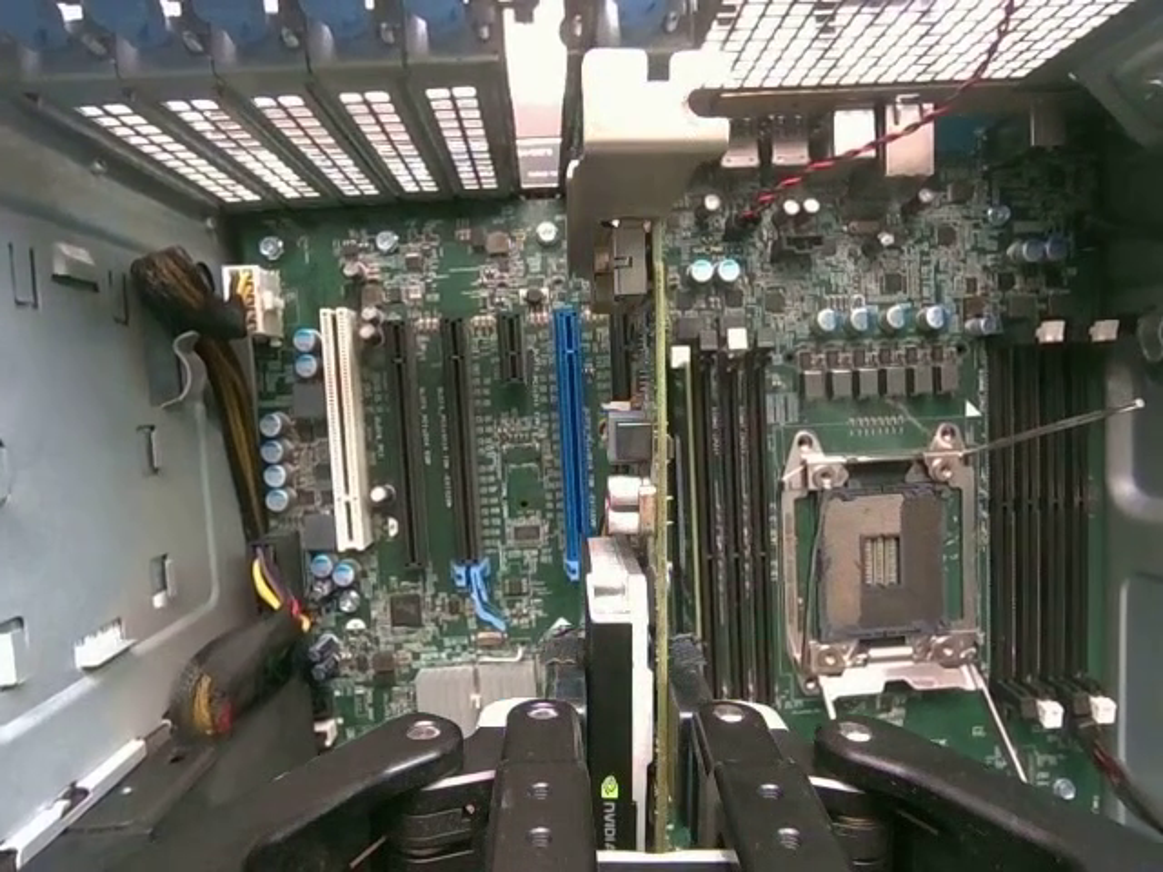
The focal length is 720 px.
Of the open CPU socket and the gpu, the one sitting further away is the open CPU socket.
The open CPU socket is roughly 3.0 in across.
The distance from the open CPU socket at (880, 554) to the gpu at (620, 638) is 7.2 in.
